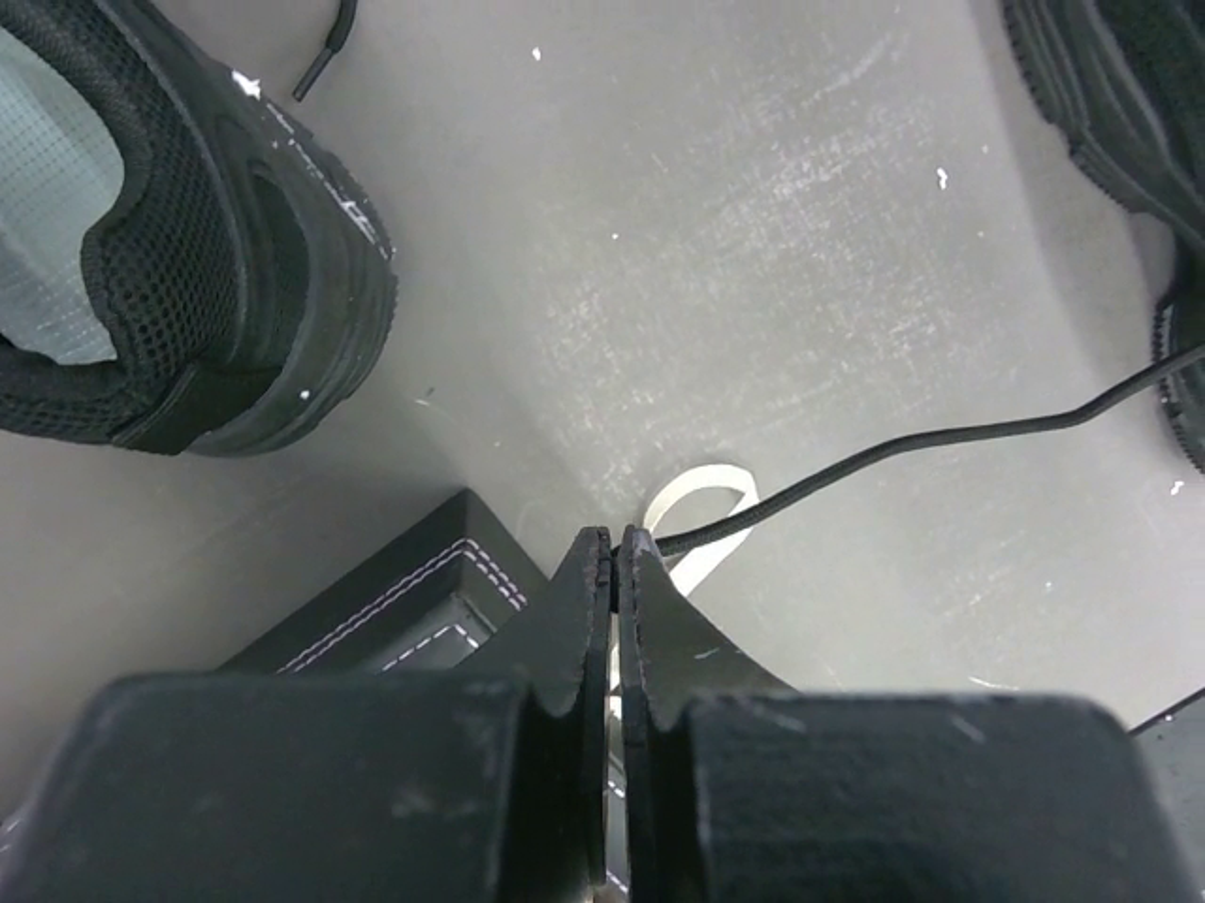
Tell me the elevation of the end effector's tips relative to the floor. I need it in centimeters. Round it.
11 cm.
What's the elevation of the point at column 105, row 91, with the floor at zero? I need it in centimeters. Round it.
9 cm.
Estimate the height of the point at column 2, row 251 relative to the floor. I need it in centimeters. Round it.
5 cm.
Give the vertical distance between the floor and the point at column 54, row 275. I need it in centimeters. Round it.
5 cm.
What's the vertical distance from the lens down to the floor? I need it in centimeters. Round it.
24 cm.
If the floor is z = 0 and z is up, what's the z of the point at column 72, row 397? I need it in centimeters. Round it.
11 cm.
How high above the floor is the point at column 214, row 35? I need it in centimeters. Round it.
0 cm.
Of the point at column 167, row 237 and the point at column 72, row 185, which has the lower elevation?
The point at column 72, row 185.
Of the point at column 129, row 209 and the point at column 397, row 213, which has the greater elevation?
The point at column 129, row 209.
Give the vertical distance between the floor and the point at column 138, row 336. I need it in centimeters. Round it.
11 cm.
